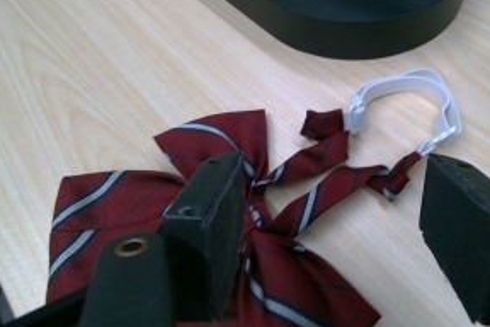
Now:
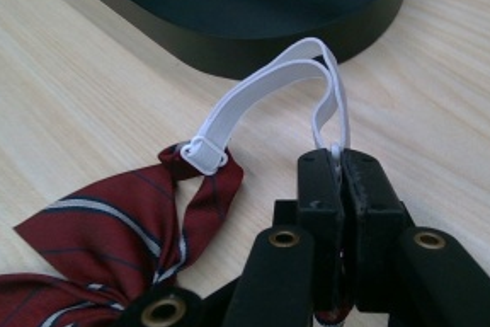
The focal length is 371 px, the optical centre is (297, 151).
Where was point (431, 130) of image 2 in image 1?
[477, 106]
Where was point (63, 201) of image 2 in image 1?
[187, 125]
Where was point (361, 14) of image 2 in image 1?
[429, 11]
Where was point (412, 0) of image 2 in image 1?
[467, 9]
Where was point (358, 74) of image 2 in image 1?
[419, 60]
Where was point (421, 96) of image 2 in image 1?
[470, 80]
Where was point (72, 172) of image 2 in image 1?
[190, 111]
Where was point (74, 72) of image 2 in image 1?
[192, 40]
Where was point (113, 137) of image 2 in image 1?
[222, 89]
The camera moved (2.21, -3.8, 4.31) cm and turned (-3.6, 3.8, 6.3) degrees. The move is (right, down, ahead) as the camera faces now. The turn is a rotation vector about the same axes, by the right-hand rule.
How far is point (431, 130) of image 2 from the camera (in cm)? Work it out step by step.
Same point in image 1: (477, 106)
Lens distortion: small
With the camera's turn undone = (477, 106) rotated by (3.6, -3.8, -6.3) degrees = (442, 66)
Parallax in y = 66 - 130 = -64 px
Pixels from centre = 66 - 151 = -85 px
Depth = (focal length × move down - pixels from centre × move ahead) / parallax = (371 × (-3.8) - (-85) × 4.31) / (-64) = (-1409.8 - (-366.35)) / (-64) = -1043.45 / (-64) = 16.3 cm
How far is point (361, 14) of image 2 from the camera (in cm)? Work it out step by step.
Same point in image 1: (429, 11)
Lens distortion: small
With the camera's turn undone = (429, 11) rotated by (3.6, -3.8, -6.3) degrees = (388, -26)
Parallax in y = -26 - 14 = -40 px
Pixels from centre = -26 - 151 = -177 px
Depth = (focal length × move down - pixels from centre × move ahead) / parallax = (371 × (-3.8) - (-177) × 4.31) / (-40) = (-1409.8 - (-762.87)) / (-40) = -646.93 / (-40) = 16.2 cm
